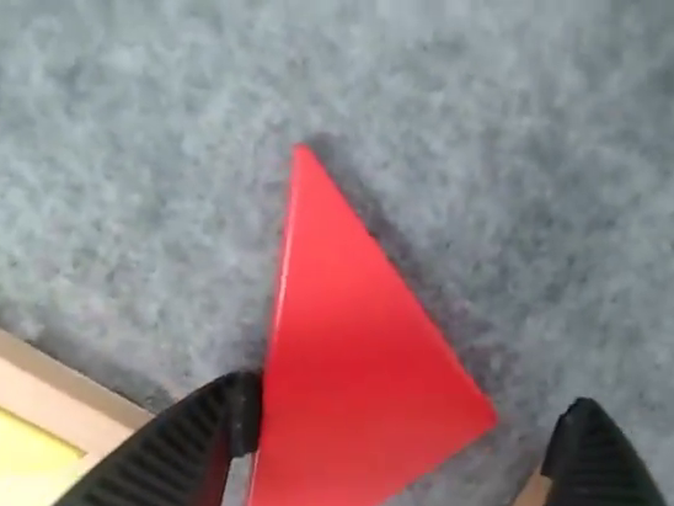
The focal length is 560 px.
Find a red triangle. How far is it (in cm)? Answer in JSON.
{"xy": [373, 400], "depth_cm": 11.3}
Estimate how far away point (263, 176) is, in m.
0.105
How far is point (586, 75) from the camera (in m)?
0.102
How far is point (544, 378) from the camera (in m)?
0.120
